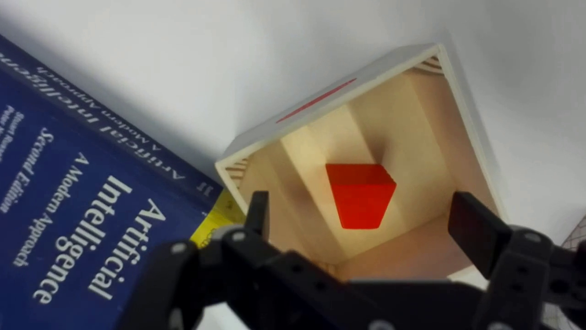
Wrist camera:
Would taping a card over the left half of the image leave the small open wooden box @ (403,114) mostly uncovered?

yes

Where, left or right, would the small open wooden box @ (403,114) be in a top-bottom flipped copy of the picture?

right

